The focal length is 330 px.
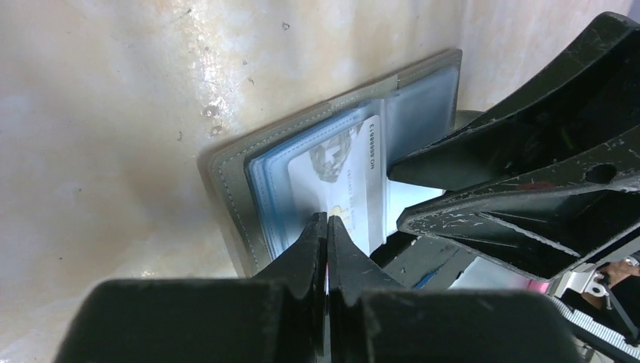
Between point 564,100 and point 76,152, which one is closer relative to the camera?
point 76,152

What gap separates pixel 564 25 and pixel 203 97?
34.6 centimetres

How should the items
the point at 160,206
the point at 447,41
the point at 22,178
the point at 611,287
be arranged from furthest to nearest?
1. the point at 611,287
2. the point at 447,41
3. the point at 160,206
4. the point at 22,178

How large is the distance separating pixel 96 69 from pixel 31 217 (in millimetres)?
43

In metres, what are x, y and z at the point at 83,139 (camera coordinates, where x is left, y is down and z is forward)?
(0.065, -0.011, 0.087)

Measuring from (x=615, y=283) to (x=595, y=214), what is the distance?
1.395m

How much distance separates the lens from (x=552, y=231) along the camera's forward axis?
0.482 feet

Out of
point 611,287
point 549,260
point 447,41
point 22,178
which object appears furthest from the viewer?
point 611,287

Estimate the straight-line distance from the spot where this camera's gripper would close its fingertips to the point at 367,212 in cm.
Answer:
3.9

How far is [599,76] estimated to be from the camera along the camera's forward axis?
14.5cm

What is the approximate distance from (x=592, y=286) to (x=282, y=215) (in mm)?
1423

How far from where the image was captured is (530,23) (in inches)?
9.72

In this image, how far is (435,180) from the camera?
184mm

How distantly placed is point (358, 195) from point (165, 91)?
10.2 centimetres

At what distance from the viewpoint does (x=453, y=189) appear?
189 millimetres

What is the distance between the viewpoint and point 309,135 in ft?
0.434

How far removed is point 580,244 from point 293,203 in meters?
0.129

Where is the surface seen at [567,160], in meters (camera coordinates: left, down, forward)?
(-0.096, -0.008, 0.128)

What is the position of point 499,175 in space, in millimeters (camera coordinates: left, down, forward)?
(-98, -4, 182)

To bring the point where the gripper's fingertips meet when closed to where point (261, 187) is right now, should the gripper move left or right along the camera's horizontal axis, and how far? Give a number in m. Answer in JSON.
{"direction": "left", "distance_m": 0.025}

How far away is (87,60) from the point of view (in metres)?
0.081

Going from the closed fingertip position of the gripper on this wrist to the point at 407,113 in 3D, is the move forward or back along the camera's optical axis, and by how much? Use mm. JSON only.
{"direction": "forward", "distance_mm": 22}

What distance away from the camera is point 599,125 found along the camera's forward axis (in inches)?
5.83

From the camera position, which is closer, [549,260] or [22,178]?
[22,178]

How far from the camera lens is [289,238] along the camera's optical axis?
0.147m

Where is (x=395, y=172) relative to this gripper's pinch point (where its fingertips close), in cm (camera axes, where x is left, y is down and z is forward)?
(-3.8, -2.4, 3.0)

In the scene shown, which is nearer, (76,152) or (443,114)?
(76,152)
